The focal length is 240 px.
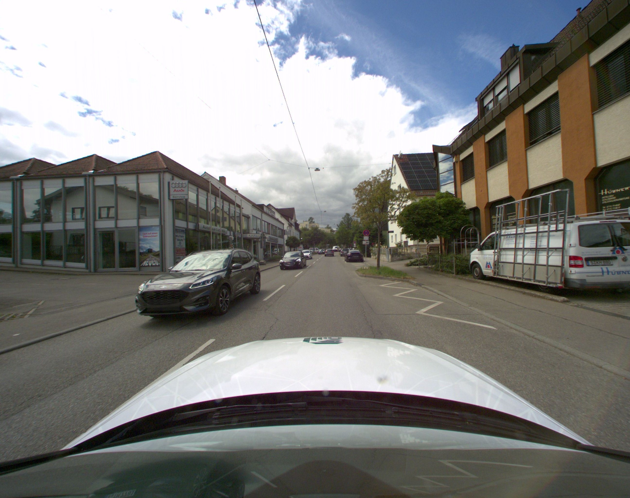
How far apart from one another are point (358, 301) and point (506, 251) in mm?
5424

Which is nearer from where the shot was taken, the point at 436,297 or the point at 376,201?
the point at 436,297

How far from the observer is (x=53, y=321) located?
5.33 metres

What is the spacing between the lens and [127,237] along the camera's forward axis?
23.6 meters

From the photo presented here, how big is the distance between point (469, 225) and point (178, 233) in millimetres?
18174

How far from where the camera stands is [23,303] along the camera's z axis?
23.0 ft

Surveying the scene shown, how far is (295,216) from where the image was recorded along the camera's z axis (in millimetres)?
67334

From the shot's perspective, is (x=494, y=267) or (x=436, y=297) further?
(x=494, y=267)

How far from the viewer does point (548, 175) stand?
887 cm

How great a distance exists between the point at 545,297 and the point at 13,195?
2811 cm

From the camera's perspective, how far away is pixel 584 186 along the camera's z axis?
7.59 metres

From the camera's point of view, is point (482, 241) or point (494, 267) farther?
point (482, 241)

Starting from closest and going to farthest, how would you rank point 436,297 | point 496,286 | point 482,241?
point 436,297, point 496,286, point 482,241

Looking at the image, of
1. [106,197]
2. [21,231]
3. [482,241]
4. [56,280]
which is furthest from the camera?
[106,197]

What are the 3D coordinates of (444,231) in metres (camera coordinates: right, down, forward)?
(6.63, -0.86, 12.54)

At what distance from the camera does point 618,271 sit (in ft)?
18.2

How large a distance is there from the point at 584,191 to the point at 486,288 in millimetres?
4503

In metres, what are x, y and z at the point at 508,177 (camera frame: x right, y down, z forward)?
(8.71, -3.19, 10.89)

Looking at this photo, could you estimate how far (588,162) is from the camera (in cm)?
743

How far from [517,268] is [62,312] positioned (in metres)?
12.7

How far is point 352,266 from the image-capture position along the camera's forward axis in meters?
19.8

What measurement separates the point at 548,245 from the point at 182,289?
9.35m

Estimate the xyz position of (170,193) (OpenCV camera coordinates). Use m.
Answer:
(-9.56, -3.41, 15.18)
